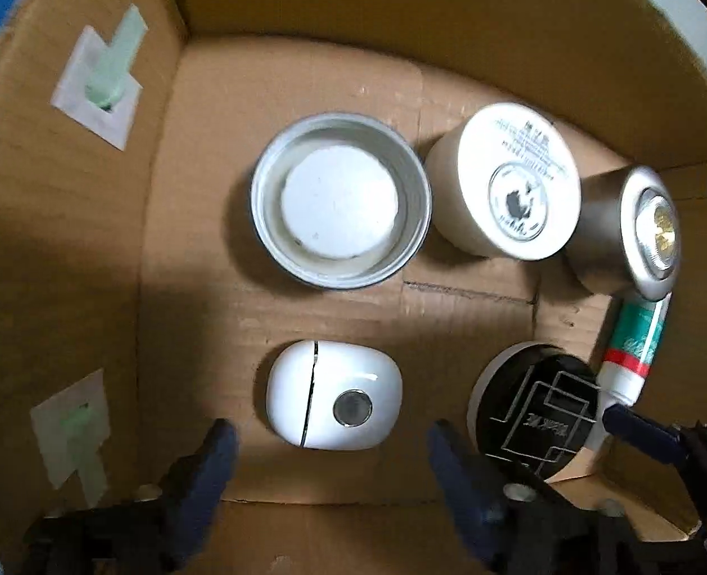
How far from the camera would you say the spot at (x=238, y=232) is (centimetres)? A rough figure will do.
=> 15
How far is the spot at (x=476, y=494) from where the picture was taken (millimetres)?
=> 70
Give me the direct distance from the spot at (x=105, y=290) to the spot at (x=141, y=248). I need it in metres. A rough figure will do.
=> 0.03
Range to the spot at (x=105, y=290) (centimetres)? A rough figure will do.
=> 11
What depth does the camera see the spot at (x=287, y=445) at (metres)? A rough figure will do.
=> 0.15
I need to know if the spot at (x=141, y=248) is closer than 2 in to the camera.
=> nope
